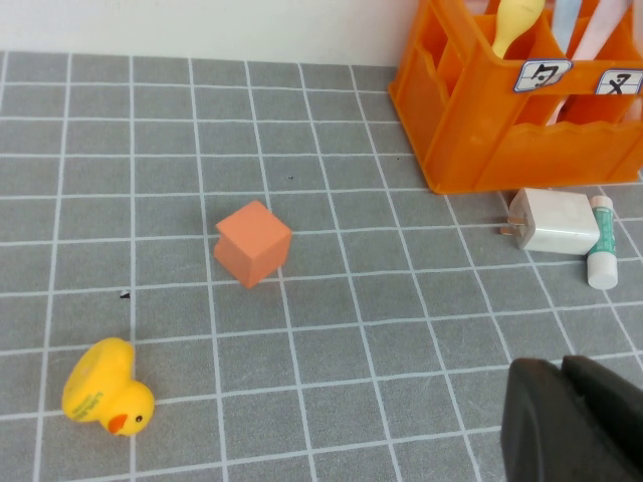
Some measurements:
Looking through the camera, which side of the orange cube at [253, 245] does the yellow duck not sit on, right or left?
Answer:
Right.
Which one, the yellow duck or the orange cube at [253, 245], is not the rightmost of the two?
Answer:
The yellow duck.
